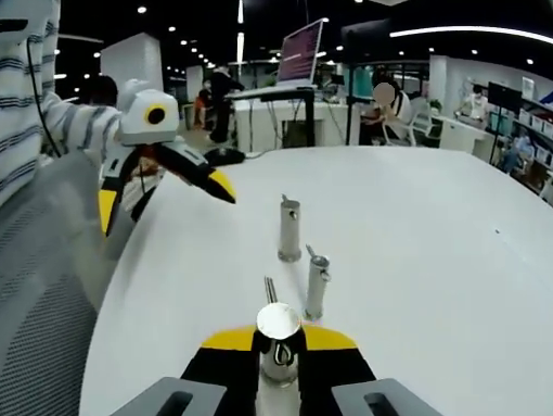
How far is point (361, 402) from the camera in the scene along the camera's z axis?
47 mm

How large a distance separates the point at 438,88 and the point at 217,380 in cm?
628.1

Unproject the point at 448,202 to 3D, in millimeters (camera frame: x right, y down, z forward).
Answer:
(328, -17, 354)

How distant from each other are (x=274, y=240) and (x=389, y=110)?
219.4 centimetres

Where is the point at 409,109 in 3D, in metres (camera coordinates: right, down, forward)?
(1.284, -0.985, 1.840)

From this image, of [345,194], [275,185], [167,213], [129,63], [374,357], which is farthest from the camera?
[129,63]

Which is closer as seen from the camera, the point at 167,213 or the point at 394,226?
the point at 394,226

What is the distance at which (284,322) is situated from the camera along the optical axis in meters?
0.10

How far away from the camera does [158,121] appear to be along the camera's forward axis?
0.24 meters

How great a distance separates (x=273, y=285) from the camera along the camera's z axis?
0.22 meters

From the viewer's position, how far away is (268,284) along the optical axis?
0.709 feet

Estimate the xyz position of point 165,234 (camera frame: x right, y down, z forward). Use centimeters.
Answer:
(-15.6, 3.4, 29.7)

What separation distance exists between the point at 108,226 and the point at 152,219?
0.17 meters

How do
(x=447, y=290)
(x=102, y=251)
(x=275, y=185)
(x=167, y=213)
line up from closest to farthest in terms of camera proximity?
(x=447, y=290)
(x=102, y=251)
(x=167, y=213)
(x=275, y=185)

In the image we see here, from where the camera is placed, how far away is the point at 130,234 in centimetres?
31.0

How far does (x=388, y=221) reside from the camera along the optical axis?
1.001ft

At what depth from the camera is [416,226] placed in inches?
11.45

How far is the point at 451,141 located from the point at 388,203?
10.322 feet

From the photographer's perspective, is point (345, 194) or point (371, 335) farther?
point (345, 194)

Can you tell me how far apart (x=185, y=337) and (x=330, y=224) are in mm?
223

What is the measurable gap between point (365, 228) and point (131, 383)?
31.4cm

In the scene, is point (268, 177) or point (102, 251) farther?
point (268, 177)

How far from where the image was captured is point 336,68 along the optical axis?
4666 mm
